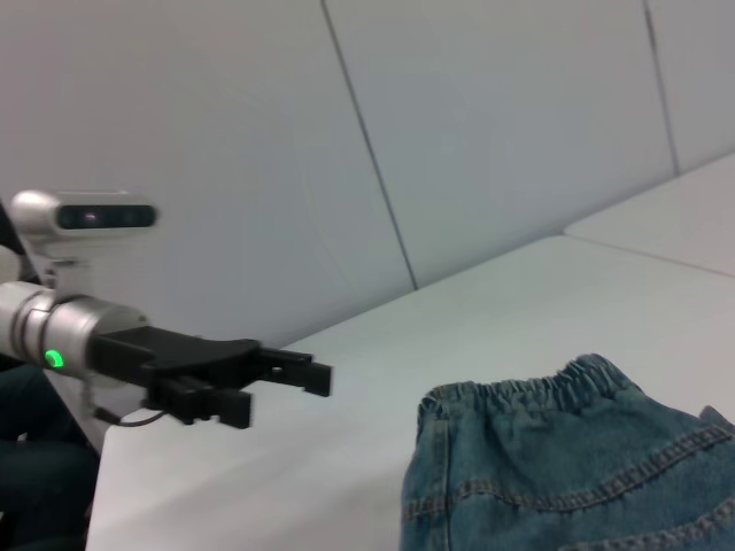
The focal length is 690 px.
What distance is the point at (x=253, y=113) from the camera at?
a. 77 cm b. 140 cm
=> a
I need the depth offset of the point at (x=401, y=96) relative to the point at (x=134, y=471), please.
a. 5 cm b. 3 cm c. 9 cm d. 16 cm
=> d
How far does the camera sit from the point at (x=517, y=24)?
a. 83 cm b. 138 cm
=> a
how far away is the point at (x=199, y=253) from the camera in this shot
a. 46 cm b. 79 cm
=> b
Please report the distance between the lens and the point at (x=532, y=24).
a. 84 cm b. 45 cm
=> a
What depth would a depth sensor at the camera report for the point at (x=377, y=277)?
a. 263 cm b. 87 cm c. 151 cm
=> b
